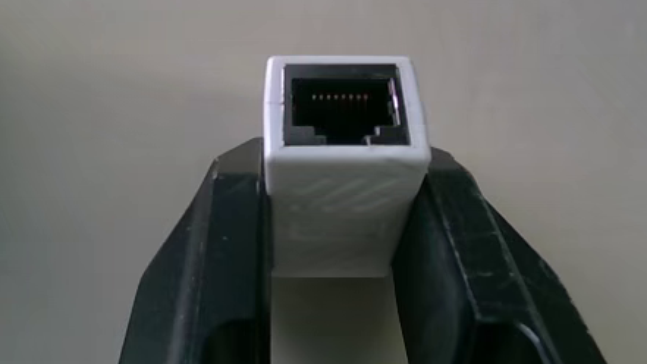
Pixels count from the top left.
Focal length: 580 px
1. Give me the range from the camera to the white coupler. Answer in centimetres. Tell me briefly.
7.3 centimetres from the camera.
2. Measure the width of the white coupler from the image. Answer in centimetres. Tell me briefly.
My estimate is 2.1 centimetres.
3. How big is the white coupler along its longest side? Answer in centimetres. Tell me briefly.
Around 3.3 centimetres, longest side.
